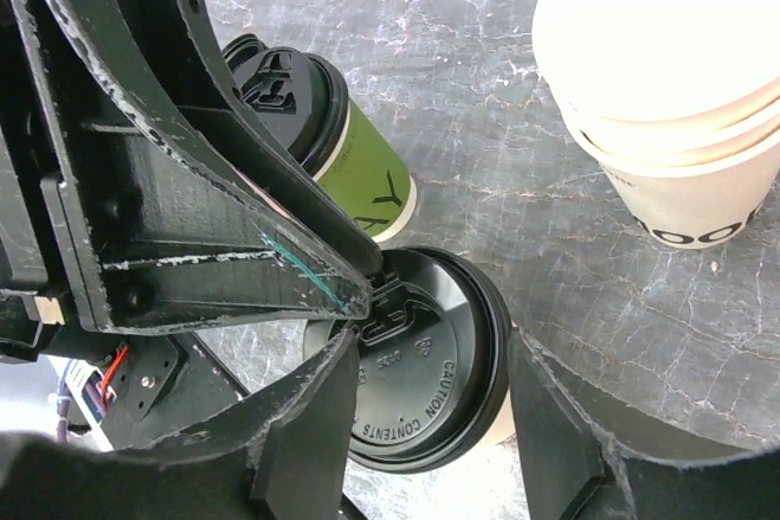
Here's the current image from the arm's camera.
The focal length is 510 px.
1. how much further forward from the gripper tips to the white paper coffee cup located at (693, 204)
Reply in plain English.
Something like 7 cm.
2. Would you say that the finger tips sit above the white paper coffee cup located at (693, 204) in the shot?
No.
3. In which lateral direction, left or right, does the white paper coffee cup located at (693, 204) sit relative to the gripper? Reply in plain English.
Right!
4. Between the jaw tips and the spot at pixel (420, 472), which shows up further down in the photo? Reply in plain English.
In the photo, the spot at pixel (420, 472) appears further down.
